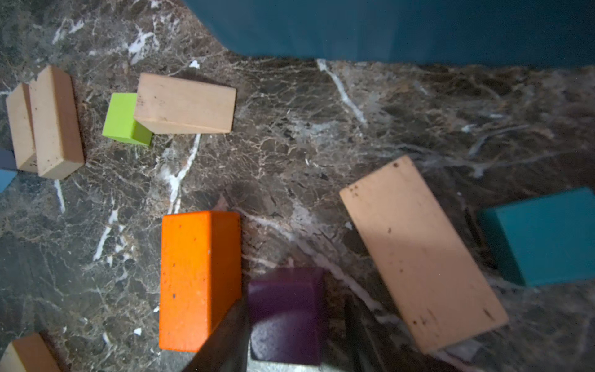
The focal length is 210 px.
<question>Estimate the distance between the camera and pixel (277, 37). Use mm.</question>
<answer>around 107 mm</answer>
<question>Distance of the orange block at pixel (200, 280) from the lens? Use mm.</question>
<answer>around 96 mm</answer>
<question>What depth would a depth sensor at the camera report for the lone brick at pixel (285, 316)? Use mm.</question>
<answer>around 84 mm</answer>
<question>Compared with pixel (146, 169), is pixel (469, 35) closer to the camera?</question>
<answer>yes</answer>
<question>Guess how far pixel (240, 53) is from the lens. Use mm.</question>
<answer>around 132 mm</answer>
